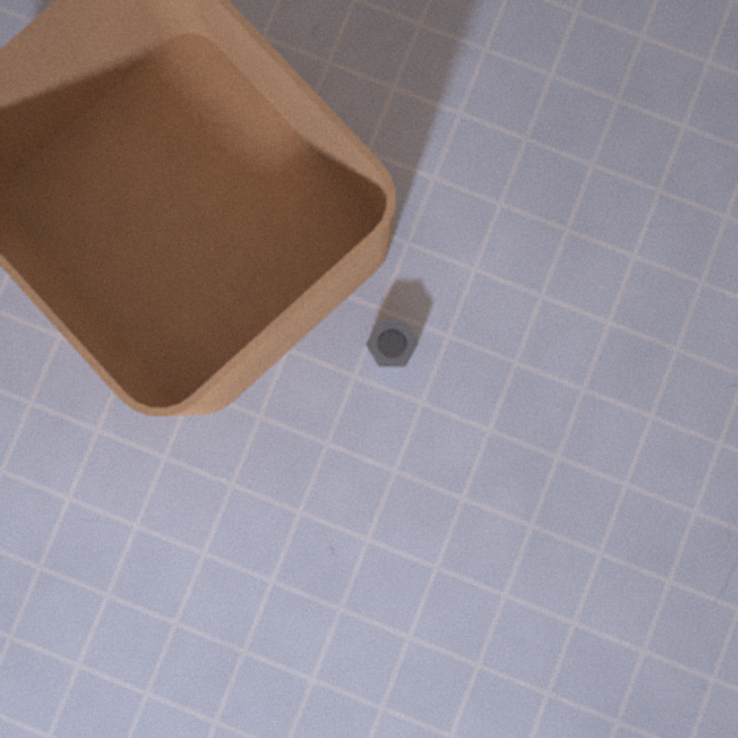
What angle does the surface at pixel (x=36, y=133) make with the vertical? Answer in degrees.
0
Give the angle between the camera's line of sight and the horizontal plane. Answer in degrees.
87
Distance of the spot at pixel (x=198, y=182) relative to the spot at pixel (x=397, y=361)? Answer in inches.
5
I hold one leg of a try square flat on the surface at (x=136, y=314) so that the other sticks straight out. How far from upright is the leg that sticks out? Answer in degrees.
0
